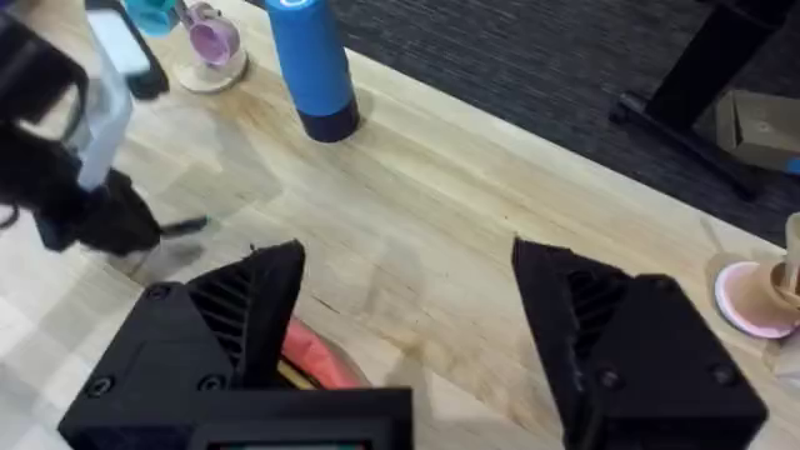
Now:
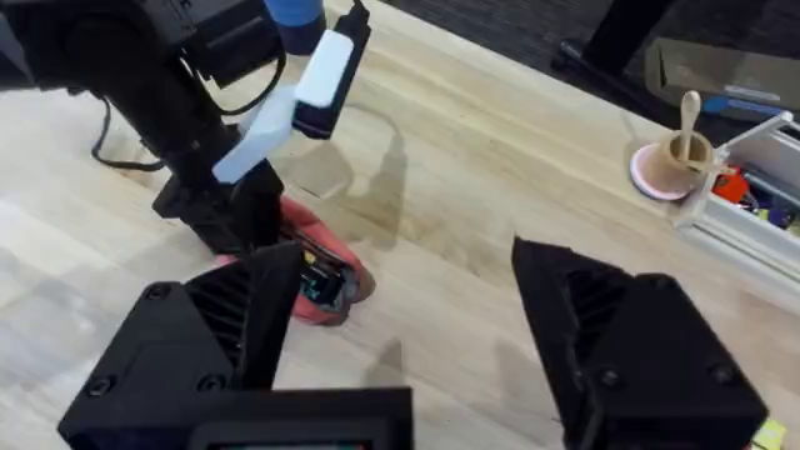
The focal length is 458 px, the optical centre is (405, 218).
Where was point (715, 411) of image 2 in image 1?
on the gripper
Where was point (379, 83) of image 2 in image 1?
[410, 174]
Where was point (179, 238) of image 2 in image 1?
hidden
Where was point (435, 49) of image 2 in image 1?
[478, 136]
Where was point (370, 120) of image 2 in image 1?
[400, 220]
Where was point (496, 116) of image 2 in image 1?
[547, 218]
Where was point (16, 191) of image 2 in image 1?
[19, 291]
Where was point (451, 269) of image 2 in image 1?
[487, 413]
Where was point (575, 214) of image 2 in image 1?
hidden
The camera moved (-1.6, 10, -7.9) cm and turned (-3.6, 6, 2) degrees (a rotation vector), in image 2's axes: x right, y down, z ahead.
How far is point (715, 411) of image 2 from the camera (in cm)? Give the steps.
In image 1: it moves with the camera, so can't triangulate
Estimated depth ≈ 9.8 cm
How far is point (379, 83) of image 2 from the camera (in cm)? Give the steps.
In image 1: (410, 174)
Lens distortion: small
Corrected for the turn = (410, 174) rotated by (3.6, -6, -2) degrees = (360, 145)
Parallax in y = 145 − 83 = 62 px
Pixels from centre = 145 − 218 = -73 px
Depth = (focal length × move down − pixels from centre × move ahead) / parallax = (458 × 10 − (-73) × (-7.9)) / 62 = (4580 − 576.7) / 62 = 4003.3 / 62 = 64.6 cm
